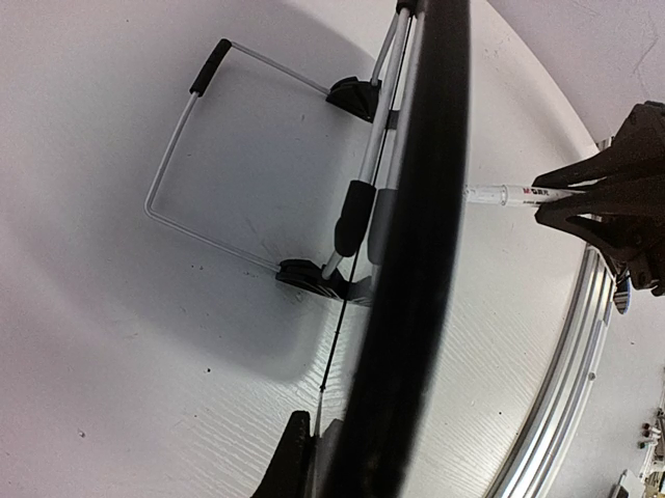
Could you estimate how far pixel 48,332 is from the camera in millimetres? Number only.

171

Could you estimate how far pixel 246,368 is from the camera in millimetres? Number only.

218

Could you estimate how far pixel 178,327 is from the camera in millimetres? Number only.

207

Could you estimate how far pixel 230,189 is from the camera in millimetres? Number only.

239

